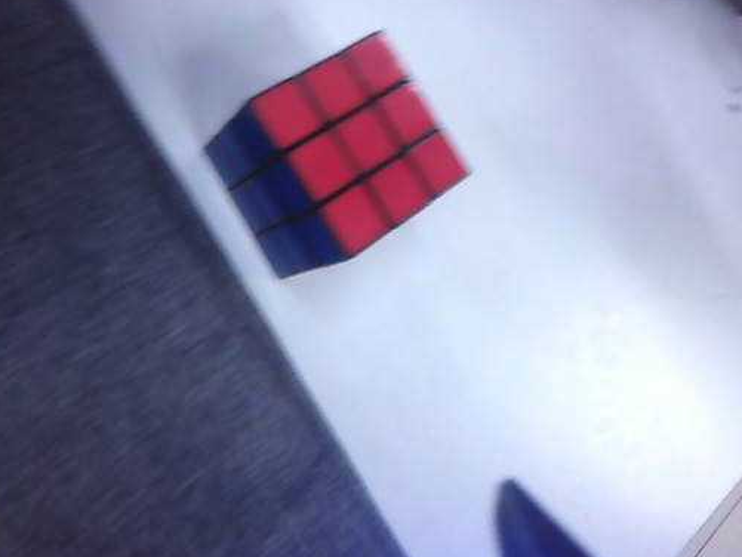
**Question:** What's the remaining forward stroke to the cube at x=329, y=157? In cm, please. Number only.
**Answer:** 12.1

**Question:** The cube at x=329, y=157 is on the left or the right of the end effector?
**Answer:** right

